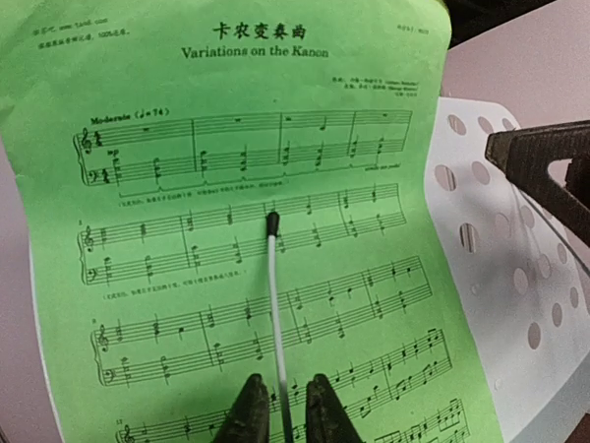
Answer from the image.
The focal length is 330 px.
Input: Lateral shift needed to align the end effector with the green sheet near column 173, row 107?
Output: 4.5 centimetres left, roughly.
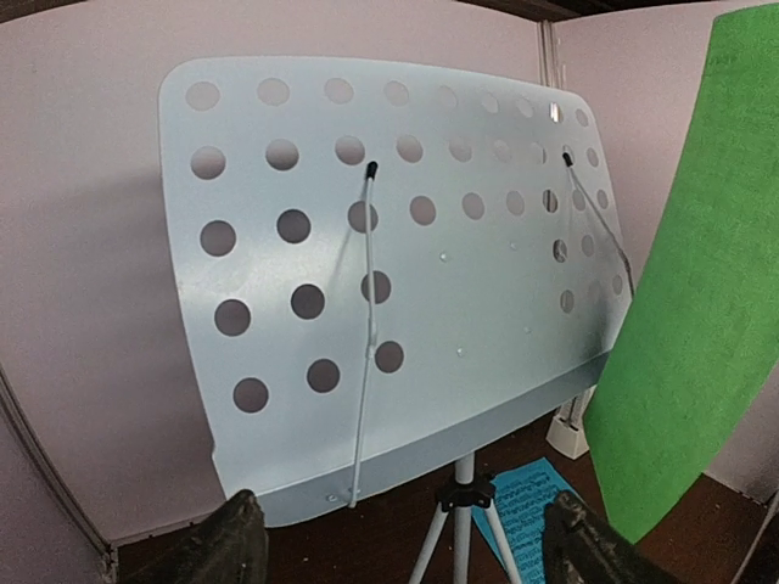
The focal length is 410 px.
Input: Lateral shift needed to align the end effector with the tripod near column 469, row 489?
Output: 6.5 centimetres right, roughly.
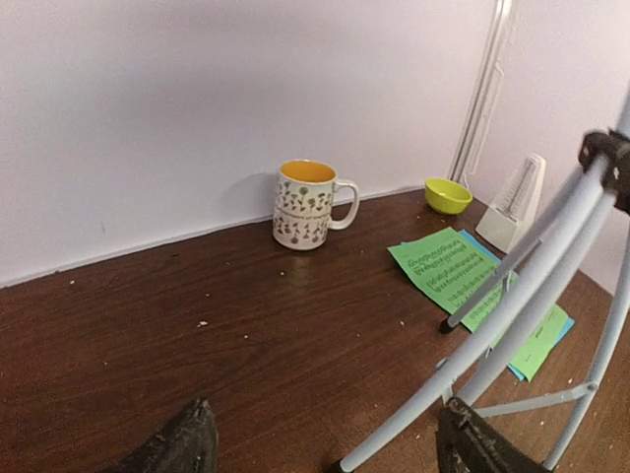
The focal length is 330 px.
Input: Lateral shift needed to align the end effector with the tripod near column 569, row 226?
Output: 12.6 centimetres right, roughly.
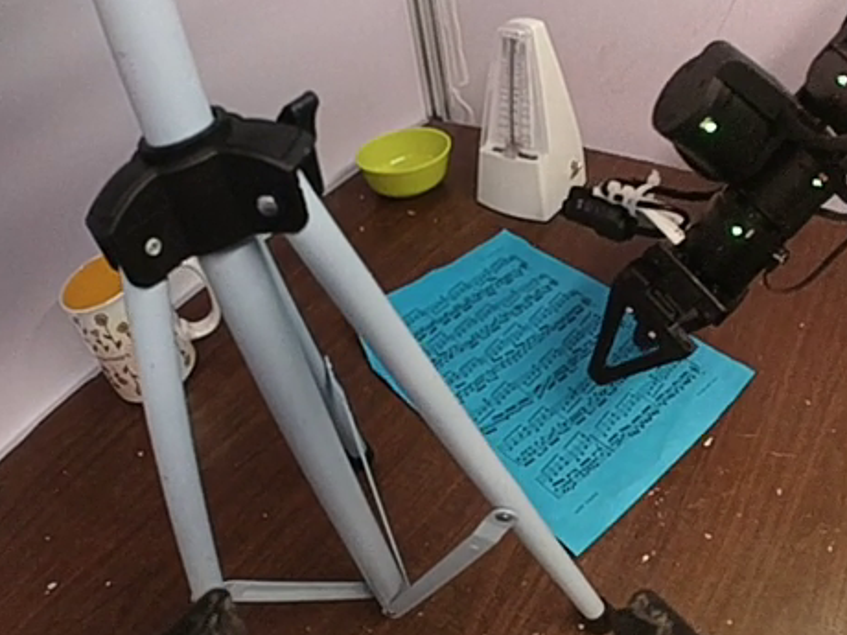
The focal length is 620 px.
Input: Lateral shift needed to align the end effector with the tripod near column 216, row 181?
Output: 5.3 centimetres left, roughly.
